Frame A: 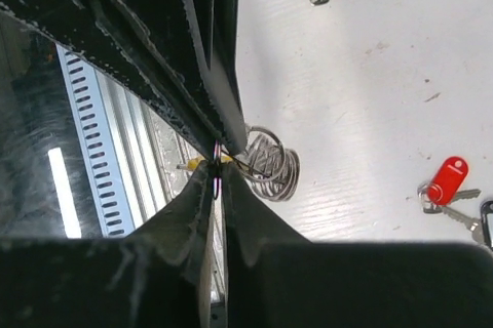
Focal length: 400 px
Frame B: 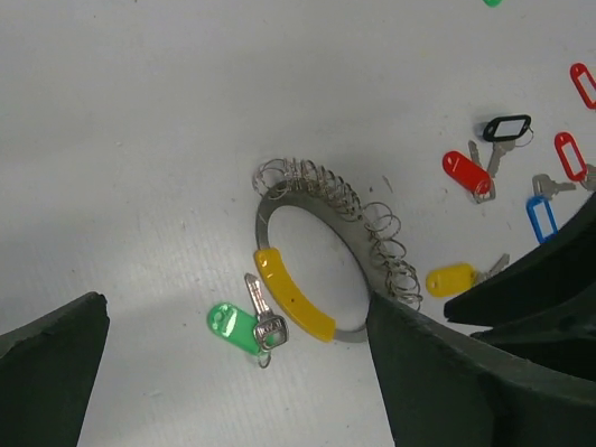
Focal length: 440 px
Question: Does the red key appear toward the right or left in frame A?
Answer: Right

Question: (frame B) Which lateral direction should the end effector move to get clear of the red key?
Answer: Left

